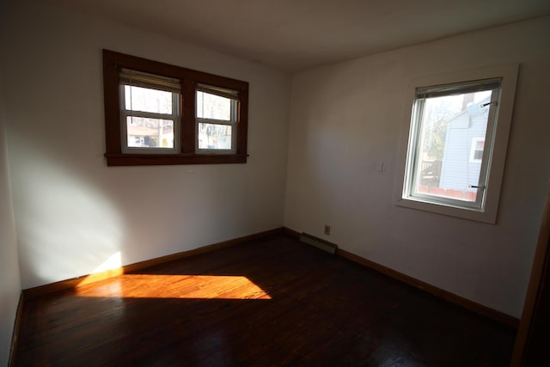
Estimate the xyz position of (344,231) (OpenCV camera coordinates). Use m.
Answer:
(0.91, 0.63, 3.44)

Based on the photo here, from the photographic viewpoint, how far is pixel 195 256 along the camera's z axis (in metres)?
3.28

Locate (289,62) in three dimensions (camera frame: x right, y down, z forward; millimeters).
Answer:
(186, -1588, 3436)

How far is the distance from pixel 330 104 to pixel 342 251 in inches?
77.0

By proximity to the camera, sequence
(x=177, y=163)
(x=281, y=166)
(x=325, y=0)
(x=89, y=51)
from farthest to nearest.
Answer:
(x=281, y=166)
(x=177, y=163)
(x=89, y=51)
(x=325, y=0)

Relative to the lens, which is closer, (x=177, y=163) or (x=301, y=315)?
(x=301, y=315)

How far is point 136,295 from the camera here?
2.39m

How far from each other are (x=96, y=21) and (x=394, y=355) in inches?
144

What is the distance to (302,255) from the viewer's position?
135 inches

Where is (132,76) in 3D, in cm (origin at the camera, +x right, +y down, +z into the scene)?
(-141, -105, 259)

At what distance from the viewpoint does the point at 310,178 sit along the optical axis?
3.85 metres

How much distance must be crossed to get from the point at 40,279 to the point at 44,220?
53cm

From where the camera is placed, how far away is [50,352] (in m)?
1.73

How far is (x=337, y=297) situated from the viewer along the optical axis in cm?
249

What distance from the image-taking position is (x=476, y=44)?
7.53 feet

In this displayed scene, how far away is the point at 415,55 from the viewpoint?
2678 millimetres

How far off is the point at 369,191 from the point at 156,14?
2.80 m

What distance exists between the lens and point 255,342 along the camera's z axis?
1.88 m

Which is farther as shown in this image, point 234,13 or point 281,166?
point 281,166

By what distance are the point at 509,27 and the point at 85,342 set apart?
4010 mm

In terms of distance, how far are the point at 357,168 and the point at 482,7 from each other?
180cm

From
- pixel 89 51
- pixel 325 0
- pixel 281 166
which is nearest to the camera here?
pixel 325 0

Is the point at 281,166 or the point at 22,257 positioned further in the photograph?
the point at 281,166
